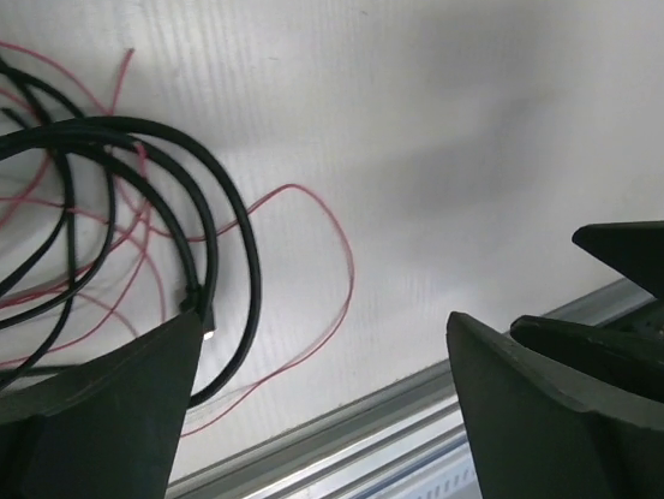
d(the point at (58, 0), the point at (87, 477)) (cm) = 15
camera depth of the point at (276, 248) (cm) = 23
camera-to-point at (245, 162) distance (cm) = 21
